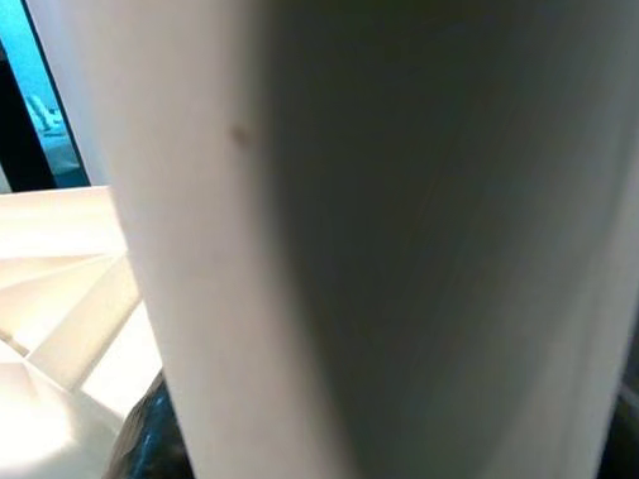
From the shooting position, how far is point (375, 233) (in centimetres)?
3.6

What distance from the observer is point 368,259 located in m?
0.036

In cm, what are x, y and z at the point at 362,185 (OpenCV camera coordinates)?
(0.3, -0.4, 3.4)

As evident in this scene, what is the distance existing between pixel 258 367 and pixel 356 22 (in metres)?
0.026

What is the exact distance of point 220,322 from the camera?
0.040 m

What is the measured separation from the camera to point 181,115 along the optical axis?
35 millimetres

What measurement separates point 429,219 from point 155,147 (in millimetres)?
21

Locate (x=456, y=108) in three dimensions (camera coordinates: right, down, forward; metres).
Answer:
(0.009, -0.009, 0.033)

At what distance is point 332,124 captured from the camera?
0.033 m

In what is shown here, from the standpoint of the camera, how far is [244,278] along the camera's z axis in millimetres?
38

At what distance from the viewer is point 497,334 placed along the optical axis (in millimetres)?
41

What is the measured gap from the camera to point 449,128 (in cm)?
3.4

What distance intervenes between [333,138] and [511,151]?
0.013m

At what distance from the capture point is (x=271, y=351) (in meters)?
0.040

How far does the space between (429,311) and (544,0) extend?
23mm

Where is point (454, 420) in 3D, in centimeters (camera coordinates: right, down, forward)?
(1.1, 1.5, 4.4)

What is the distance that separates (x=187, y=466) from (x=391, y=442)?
0.029 metres

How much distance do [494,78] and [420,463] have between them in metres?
0.033
